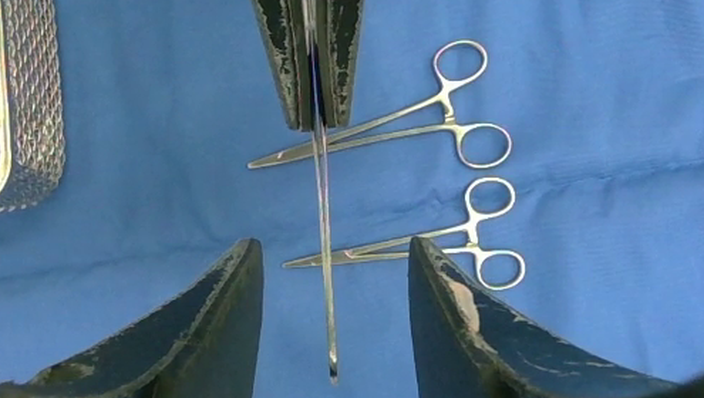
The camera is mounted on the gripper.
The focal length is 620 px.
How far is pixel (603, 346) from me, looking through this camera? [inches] It's 12.7 in away.
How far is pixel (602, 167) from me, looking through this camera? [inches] It's 12.7 in away.
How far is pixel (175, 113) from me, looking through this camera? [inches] It's 13.4 in away.
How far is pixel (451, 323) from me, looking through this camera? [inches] It's 3.7 in away.
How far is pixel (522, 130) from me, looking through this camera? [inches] It's 12.8 in away.
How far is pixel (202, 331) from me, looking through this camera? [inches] It's 3.5 in away.
